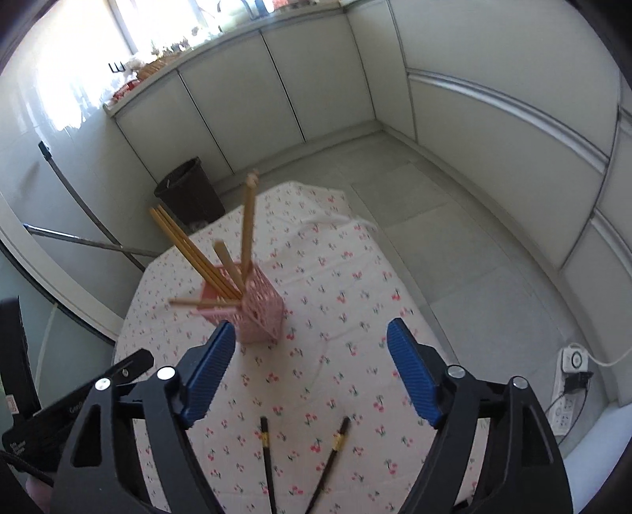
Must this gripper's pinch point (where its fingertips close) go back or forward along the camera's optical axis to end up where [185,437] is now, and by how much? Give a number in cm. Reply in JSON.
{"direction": "back", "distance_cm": 8.0}

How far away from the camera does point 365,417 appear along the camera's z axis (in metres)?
0.225

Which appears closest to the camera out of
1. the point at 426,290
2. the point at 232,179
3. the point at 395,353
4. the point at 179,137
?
the point at 395,353

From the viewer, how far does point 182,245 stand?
28.3 cm

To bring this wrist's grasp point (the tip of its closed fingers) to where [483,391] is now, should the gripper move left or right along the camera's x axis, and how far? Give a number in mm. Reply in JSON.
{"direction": "right", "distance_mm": 56}

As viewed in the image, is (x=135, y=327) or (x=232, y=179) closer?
(x=135, y=327)

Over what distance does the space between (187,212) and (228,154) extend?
36.6 centimetres

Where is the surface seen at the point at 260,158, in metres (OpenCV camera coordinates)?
(-0.262, -0.525, 1.154)

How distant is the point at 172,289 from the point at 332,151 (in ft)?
3.420

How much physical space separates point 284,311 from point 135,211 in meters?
0.923

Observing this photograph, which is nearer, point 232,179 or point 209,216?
point 209,216

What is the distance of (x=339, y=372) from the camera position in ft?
0.884

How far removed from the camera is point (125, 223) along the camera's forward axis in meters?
0.757

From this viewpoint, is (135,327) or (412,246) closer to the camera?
(135,327)

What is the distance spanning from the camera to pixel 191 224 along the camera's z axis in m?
0.985

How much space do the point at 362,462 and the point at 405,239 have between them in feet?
2.020

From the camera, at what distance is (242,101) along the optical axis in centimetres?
90.8

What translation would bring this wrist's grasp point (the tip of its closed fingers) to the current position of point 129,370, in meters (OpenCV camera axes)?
(-0.139, 0.046, 0.003)

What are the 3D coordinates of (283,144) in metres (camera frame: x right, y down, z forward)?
(-0.144, -0.587, 1.127)

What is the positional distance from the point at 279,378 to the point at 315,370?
49 millimetres

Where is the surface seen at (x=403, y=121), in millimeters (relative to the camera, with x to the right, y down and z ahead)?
(389, -599, 866)

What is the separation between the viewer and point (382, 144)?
1094 millimetres

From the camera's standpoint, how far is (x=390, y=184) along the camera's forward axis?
874mm

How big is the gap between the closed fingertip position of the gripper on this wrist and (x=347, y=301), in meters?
0.206

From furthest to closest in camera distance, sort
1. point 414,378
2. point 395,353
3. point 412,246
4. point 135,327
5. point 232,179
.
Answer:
1. point 232,179
2. point 412,246
3. point 135,327
4. point 395,353
5. point 414,378

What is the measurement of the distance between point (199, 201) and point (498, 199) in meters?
1.106

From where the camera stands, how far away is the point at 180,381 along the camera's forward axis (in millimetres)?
68
